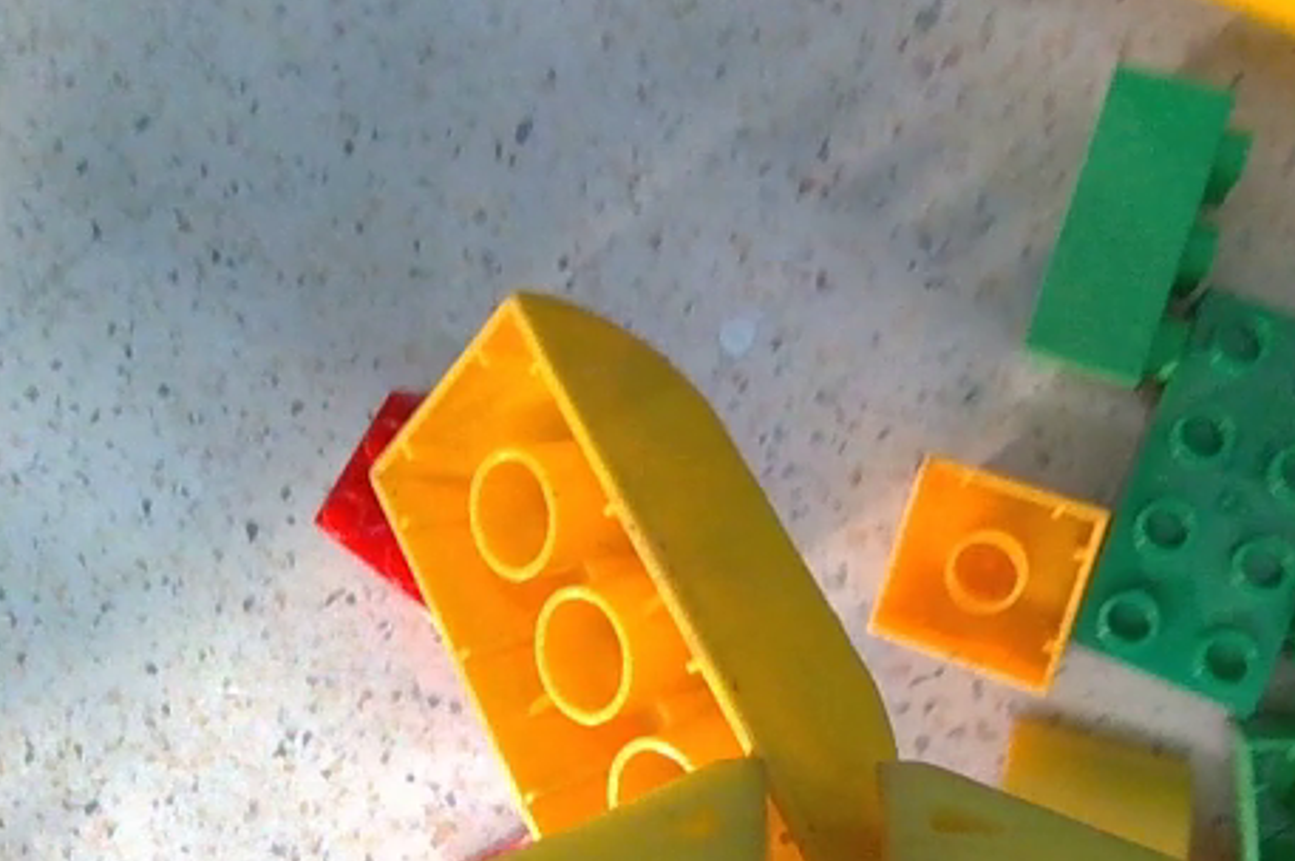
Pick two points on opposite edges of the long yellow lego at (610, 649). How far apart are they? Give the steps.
Physical span ≈ 3.6 cm
Opposite edges: (484, 725), (791, 542)
Apparent span = √((791 - 484)² + (725 - 542)²) = 357 px
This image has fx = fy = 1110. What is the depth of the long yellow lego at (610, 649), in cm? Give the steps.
Depth = focal length × physical span / apparent span = 1110 × 3.6 / 357 = 11.2 cm
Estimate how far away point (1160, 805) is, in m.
0.18
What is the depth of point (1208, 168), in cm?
17.0
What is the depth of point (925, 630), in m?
0.19
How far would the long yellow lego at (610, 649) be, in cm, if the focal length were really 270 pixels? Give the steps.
Depth = focal length × physical span / apparent span = 270 × 3.6 / 357 = 2.7 cm
